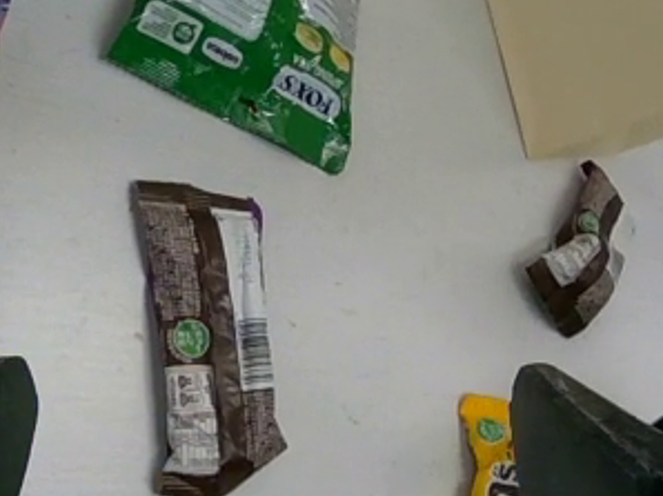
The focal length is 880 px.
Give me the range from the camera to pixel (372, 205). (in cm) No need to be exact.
Approximately 47 centimetres.
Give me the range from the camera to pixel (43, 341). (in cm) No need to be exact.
Approximately 33 centimetres.
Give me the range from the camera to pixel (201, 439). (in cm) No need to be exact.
Approximately 35 centimetres.
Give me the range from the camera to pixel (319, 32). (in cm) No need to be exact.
Approximately 43 centimetres.
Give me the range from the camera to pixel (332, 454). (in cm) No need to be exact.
Approximately 41 centimetres.
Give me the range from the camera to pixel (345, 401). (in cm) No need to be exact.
Approximately 42 centimetres.
